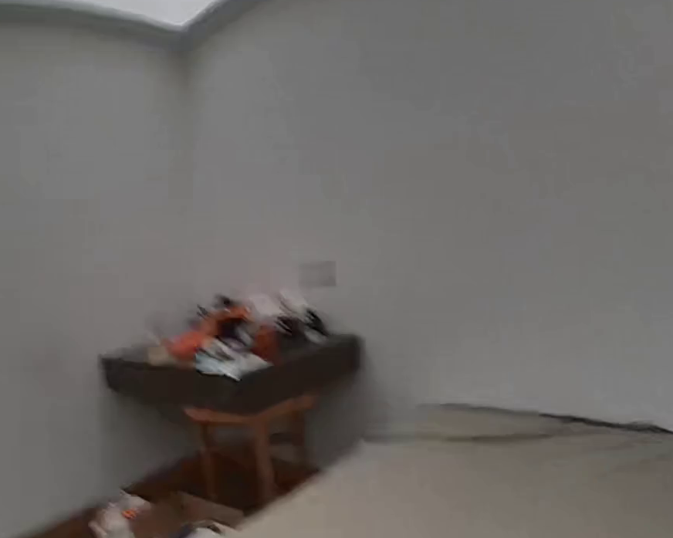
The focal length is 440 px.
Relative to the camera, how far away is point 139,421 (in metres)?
1.827

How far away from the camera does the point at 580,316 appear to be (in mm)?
1202

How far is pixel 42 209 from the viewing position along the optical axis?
5.300 feet

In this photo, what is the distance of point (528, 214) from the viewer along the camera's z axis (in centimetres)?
129.0

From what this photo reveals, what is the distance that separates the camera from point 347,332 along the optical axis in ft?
5.545

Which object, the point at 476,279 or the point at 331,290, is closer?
the point at 476,279

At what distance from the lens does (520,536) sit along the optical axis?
2.109 feet

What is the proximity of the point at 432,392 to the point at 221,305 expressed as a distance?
109.2 centimetres

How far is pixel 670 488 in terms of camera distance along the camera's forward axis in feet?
2.334

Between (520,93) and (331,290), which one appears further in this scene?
(331,290)

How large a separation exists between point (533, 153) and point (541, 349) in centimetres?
61.0

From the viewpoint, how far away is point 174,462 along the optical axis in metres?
1.925

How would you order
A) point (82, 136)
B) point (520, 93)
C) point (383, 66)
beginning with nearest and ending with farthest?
point (520, 93), point (383, 66), point (82, 136)

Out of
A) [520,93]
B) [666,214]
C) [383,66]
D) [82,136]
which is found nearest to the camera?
[666,214]

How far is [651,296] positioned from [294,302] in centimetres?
123.4

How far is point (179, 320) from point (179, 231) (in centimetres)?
44.6

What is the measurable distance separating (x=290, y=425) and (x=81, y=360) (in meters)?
0.964

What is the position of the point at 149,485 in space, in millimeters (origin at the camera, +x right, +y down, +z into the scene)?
(-913, 980, 1788)

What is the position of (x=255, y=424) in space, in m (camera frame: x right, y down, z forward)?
(-0.233, 0.435, 1.176)

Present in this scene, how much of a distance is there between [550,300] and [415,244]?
1.609 feet

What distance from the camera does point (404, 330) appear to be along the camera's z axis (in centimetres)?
155.4

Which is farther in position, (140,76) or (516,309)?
(140,76)

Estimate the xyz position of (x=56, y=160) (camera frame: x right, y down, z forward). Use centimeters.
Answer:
(-118.9, -55.1, 167.5)
